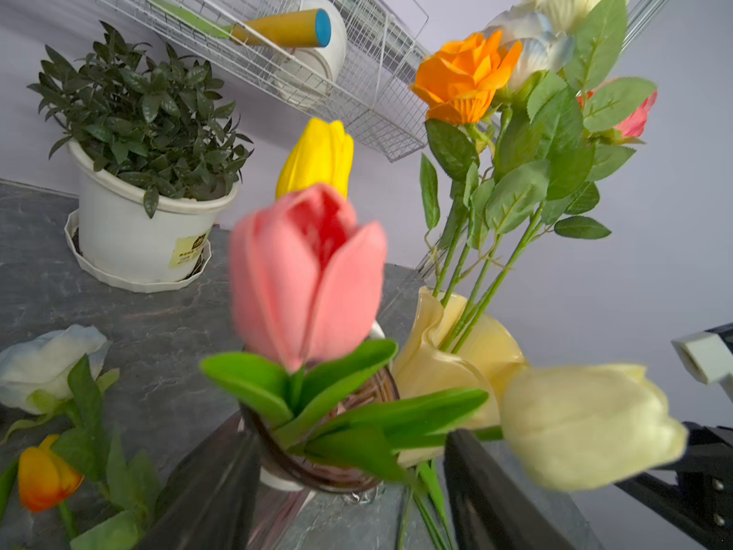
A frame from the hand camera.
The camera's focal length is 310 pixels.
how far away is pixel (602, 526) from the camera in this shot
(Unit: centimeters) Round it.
Approx. 60 cm
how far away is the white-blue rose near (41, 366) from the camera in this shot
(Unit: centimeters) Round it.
Approx. 22 cm
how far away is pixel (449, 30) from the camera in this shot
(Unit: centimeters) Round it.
Approx. 50 cm
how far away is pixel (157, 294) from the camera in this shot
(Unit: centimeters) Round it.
Approx. 38 cm
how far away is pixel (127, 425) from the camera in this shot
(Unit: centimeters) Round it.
Approx. 27 cm
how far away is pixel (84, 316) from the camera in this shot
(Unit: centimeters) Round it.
Approx. 31 cm
